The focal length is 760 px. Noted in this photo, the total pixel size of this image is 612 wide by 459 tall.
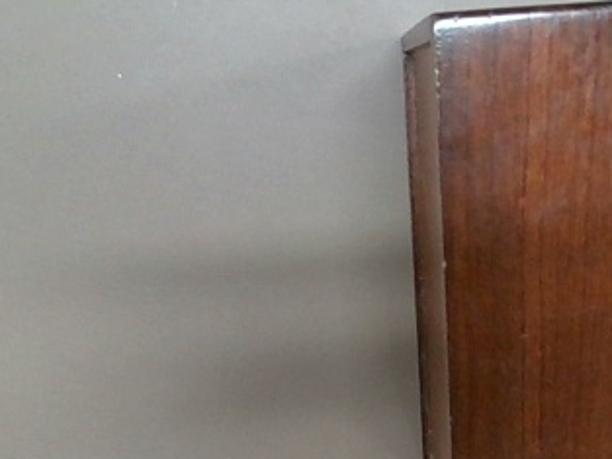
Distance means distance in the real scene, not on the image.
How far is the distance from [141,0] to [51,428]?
0.339 m

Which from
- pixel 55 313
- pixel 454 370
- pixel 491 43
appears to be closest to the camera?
pixel 491 43

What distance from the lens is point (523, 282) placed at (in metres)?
0.353

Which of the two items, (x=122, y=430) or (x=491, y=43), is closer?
(x=491, y=43)

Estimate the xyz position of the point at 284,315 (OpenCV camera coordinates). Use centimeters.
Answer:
(-1.6, 6.6, 58.1)

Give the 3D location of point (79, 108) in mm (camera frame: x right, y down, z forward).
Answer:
(-164, -87, 558)

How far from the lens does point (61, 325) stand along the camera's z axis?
0.590 meters

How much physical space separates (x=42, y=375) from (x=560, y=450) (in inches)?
16.00

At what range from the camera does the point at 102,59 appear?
550mm

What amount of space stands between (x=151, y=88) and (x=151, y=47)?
2.9 centimetres

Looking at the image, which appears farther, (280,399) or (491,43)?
(280,399)

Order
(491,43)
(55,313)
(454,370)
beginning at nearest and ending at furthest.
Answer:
(491,43) → (454,370) → (55,313)

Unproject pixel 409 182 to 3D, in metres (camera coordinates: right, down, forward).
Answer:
(0.076, -0.034, 0.555)

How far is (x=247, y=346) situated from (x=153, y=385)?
0.269 feet

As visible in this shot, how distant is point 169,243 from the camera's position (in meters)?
0.574

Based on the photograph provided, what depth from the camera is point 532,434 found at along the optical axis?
36.8 cm

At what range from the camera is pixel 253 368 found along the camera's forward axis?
590 millimetres

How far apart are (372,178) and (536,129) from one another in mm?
225

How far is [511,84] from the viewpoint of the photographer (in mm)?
337

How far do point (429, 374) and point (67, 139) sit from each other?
309 mm

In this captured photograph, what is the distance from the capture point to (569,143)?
34.0cm

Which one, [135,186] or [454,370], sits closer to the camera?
[454,370]

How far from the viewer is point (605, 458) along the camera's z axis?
0.369 metres
